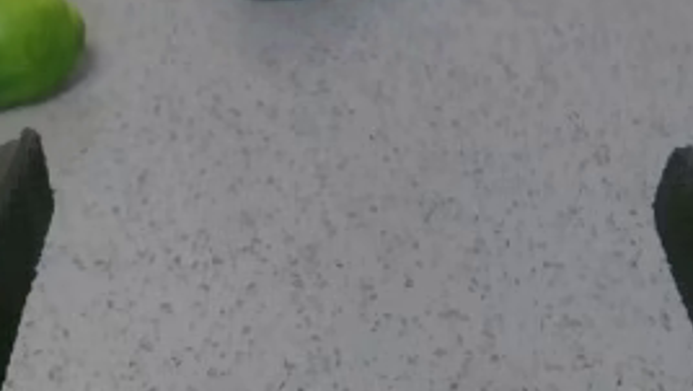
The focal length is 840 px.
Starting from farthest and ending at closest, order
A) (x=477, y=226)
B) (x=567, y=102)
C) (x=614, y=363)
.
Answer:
(x=567, y=102) > (x=477, y=226) > (x=614, y=363)

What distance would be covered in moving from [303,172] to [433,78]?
0.288ft

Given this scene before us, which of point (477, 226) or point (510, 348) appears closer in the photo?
point (510, 348)

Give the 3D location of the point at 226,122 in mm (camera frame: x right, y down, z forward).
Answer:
(-53, -31, 364)

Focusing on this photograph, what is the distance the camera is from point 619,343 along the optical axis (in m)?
0.286

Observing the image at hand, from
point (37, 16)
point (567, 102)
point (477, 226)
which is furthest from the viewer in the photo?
point (567, 102)

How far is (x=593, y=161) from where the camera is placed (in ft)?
1.159

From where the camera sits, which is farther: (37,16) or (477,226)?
(37,16)

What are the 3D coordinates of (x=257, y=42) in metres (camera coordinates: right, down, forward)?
(-0.044, -0.074, 0.410)

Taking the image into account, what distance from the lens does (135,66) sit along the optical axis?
392 millimetres

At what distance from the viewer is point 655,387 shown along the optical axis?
0.273m

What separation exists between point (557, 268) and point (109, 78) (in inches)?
8.50

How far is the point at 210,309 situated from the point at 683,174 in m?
0.201

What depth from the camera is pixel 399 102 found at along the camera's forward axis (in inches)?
14.91

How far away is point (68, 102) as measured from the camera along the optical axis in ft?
1.216

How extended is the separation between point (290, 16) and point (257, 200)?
134mm

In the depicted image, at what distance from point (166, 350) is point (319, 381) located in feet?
0.170

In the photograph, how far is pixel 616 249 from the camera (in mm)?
318

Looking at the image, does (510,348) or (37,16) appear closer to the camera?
(510,348)

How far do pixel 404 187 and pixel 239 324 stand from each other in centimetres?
9.2

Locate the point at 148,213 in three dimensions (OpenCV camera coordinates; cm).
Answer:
(-7.7, 0.7, 32.2)

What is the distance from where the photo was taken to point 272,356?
27.6 cm

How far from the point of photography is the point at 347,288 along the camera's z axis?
298mm
